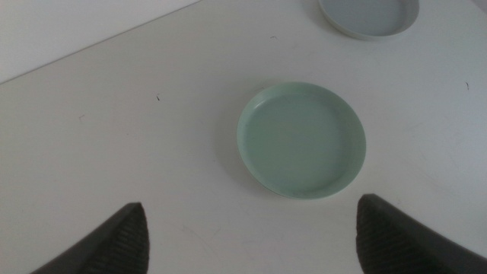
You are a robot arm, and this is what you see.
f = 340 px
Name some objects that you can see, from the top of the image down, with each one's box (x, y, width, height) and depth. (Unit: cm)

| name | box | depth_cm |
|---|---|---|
| gray plate | [319, 0, 100, 40] | 64.8 |
| green plate | [237, 82, 129, 117] | 52.5 |

